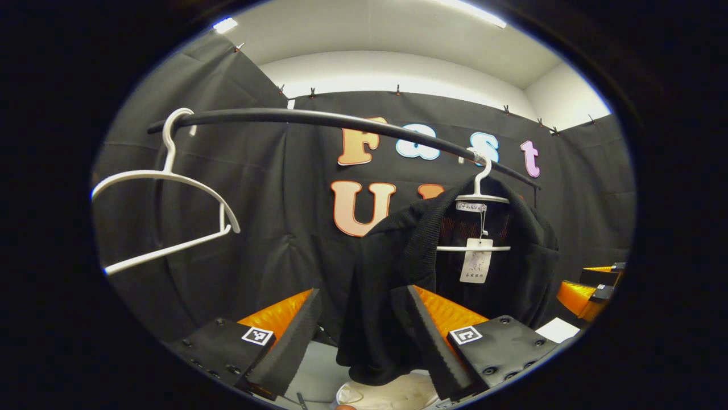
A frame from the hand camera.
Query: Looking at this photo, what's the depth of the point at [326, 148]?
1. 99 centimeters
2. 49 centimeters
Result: 1. 99 centimeters
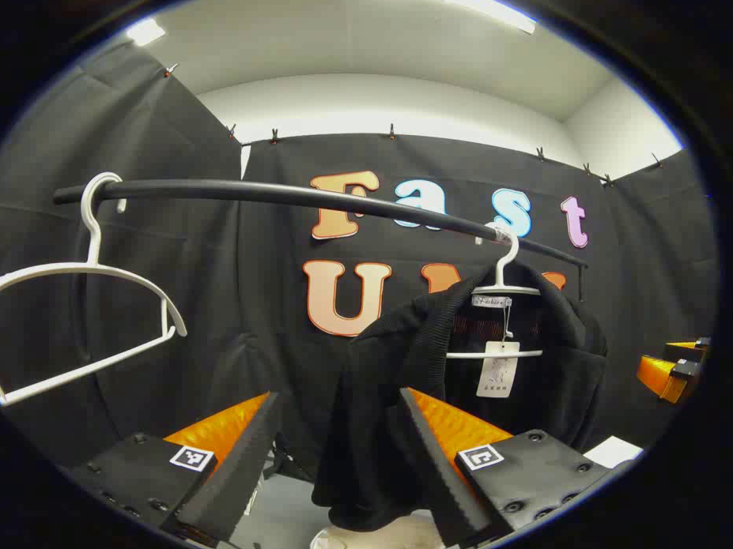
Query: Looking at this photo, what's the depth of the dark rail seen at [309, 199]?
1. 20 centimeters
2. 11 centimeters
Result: 1. 20 centimeters
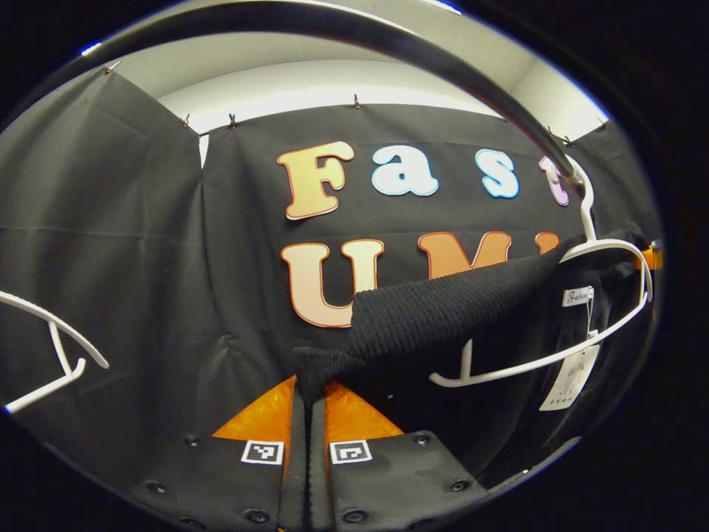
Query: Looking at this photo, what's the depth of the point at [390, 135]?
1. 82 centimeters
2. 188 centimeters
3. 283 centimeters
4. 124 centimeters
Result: 1. 82 centimeters
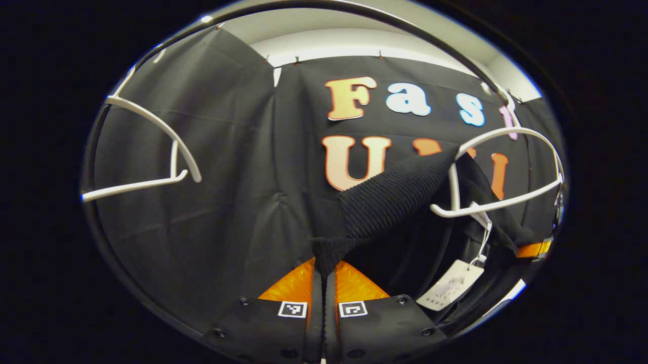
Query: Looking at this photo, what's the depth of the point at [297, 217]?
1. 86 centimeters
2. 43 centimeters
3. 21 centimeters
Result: 1. 86 centimeters
